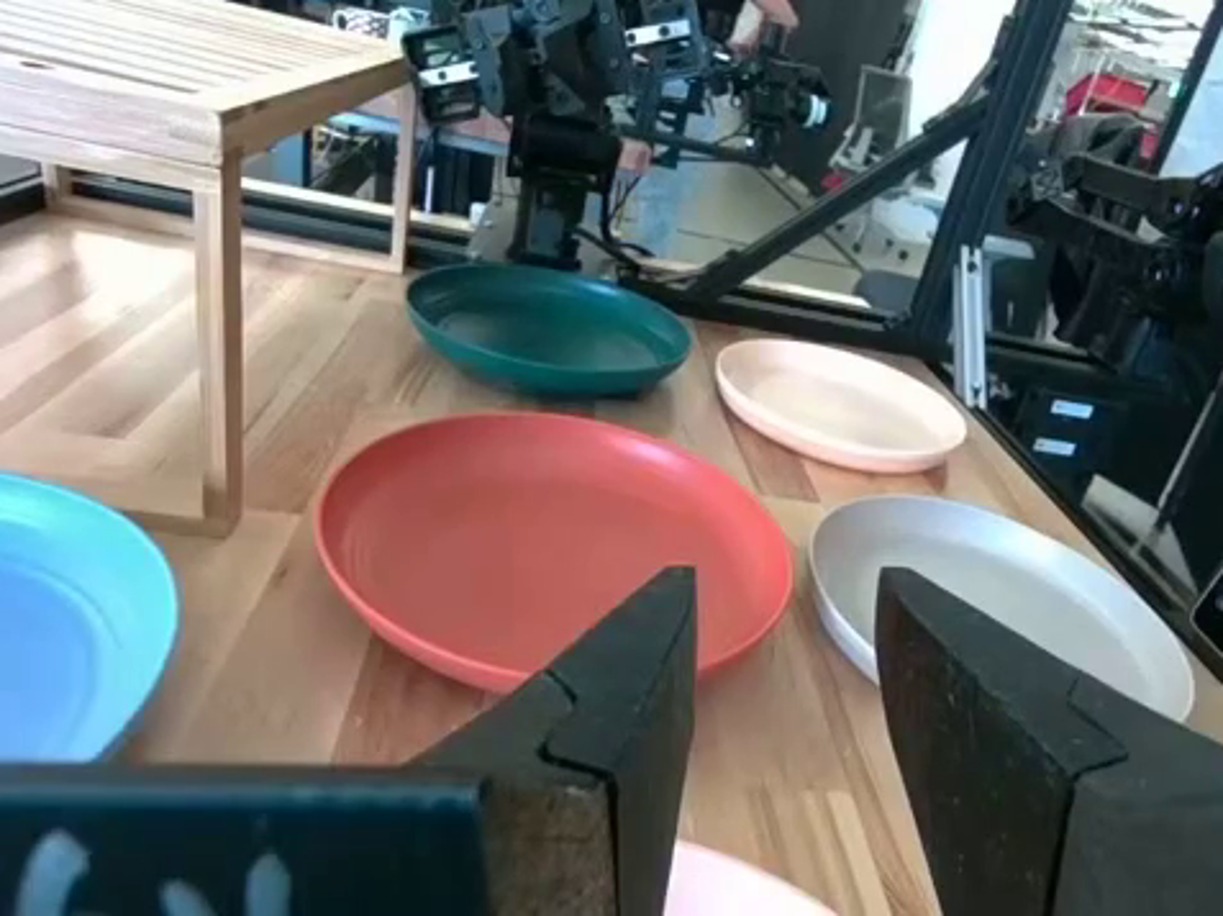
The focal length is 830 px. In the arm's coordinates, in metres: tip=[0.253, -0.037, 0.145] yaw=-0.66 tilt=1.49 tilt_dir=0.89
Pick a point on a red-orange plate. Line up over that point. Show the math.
Red-orange plate: at (552, 542)
Spot straight below the gripper: below the picture
Gap right in the picture ~ -0.061 m
Gap up in the picture ~ 0.248 m
Picture right, in the arm's axes = (cos(yaw), sin(yaw)) = (cos(-0.66), sin(-0.66)) = (0.790, -0.613)
Picture up, in the arm's axes = (-sin(yaw), cos(yaw)) = (0.613, 0.790)
Move = gap right * picture right + gap up * picture up = -0.061 * (0.790, -0.613) + 0.248 * (0.613, 0.790) = (0.104, 0.233) m
Goal = tip + move = (0.253, -0.037) + (0.104, 0.233) = (0.357, 0.196) m
Distance to move = sqrt(0.104**2 + 0.233**2) = 0.255 m
Lined up before the move (within 0.02 m)? 0.255 >= 0.02, so no
